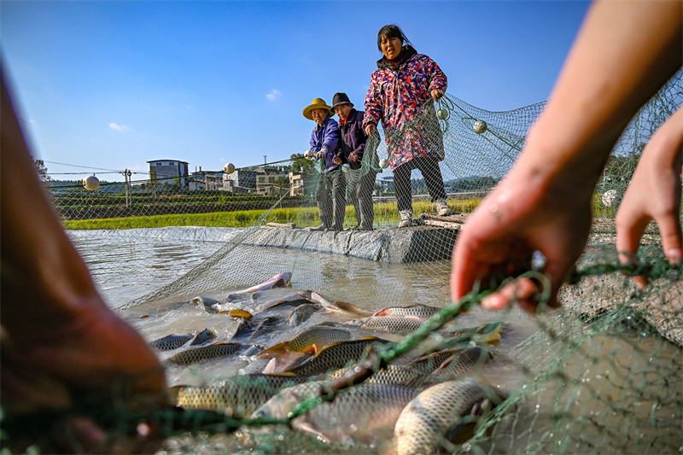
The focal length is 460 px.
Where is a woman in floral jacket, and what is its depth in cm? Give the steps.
Pixel: (407, 117)
Edge pixels: (394, 25), (411, 224)
Span in the image = √((411 - 394)² + (224 - 25)²) = 200 px
Actual span ≈ 143.0 cm
Distance = focal length × actual span / span in the image = 460 × 143.0 / 200 = 328.9 cm
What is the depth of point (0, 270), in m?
0.661
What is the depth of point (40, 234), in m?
0.684
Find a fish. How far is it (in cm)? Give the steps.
Pixel: (342, 411)
Edge pixels: (255, 411), (400, 411)
Span in the image = 400 - 255 = 145 px
Actual span ≈ 35.2 cm
Distance = focal length × actual span / span in the image = 460 × 35.2 / 145 = 111.7 cm
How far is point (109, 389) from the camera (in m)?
0.700
